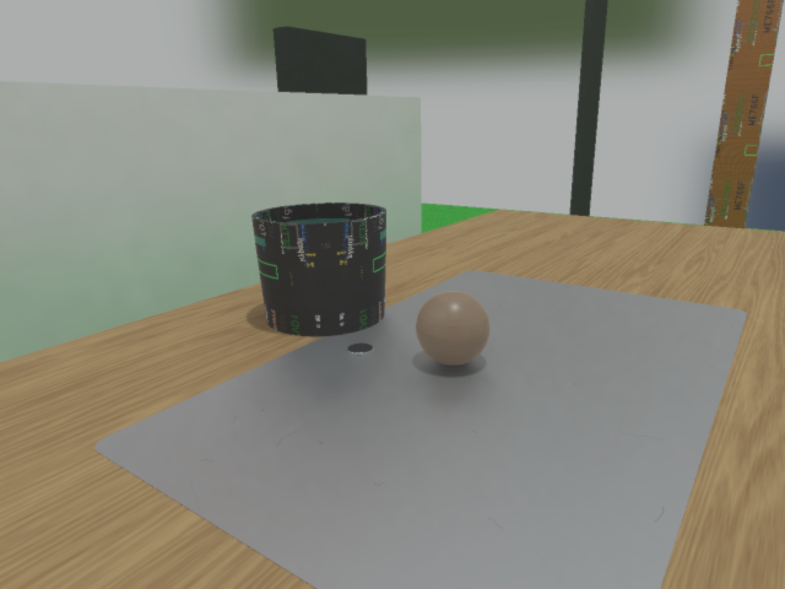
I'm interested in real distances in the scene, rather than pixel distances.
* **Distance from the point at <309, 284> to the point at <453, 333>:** 16.7 centimeters
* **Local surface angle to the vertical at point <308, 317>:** 3 degrees
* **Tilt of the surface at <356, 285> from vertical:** 3 degrees
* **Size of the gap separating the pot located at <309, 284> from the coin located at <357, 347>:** 3.4 centimeters
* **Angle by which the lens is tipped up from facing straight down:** 73 degrees
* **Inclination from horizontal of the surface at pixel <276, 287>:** 87 degrees
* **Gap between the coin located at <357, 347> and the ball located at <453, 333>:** 5.2 centimeters
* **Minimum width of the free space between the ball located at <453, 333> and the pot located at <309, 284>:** 8.7 centimeters
